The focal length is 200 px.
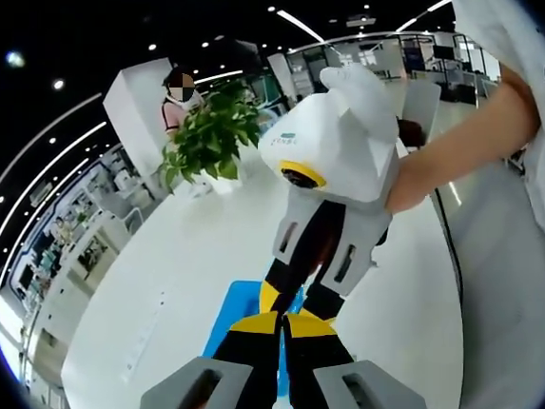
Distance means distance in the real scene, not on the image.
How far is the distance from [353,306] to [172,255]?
523 mm

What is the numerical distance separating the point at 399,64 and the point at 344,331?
663.1 cm

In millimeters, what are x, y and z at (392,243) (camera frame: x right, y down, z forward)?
(211, 66, 305)

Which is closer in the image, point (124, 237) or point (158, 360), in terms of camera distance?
point (158, 360)

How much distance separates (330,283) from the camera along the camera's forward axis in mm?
124

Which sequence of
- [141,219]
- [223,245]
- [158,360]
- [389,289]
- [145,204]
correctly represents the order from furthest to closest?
[145,204], [141,219], [223,245], [158,360], [389,289]

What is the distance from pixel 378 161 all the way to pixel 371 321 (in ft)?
0.780

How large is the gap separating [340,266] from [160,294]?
49.5 centimetres

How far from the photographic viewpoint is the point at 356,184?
3.74 inches

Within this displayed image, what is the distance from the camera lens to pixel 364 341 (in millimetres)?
200

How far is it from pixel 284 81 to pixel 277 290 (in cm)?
631.0

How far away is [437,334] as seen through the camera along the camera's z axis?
0.500 feet

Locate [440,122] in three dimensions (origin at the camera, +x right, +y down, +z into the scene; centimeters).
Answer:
(270.7, -141.1, 221.6)

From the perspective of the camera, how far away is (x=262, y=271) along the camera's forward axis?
376 millimetres

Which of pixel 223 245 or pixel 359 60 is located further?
pixel 359 60

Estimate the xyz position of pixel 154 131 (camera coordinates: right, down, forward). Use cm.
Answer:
(-174.6, -108.6, 245.8)

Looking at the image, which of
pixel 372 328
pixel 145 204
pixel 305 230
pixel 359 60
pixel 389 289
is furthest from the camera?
pixel 359 60

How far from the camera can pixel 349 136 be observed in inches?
3.40

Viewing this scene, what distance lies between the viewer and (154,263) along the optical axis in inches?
21.76

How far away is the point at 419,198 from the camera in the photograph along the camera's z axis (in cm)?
13.8

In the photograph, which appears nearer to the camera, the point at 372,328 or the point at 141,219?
the point at 372,328

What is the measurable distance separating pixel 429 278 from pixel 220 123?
634 mm

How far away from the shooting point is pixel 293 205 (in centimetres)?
16.2
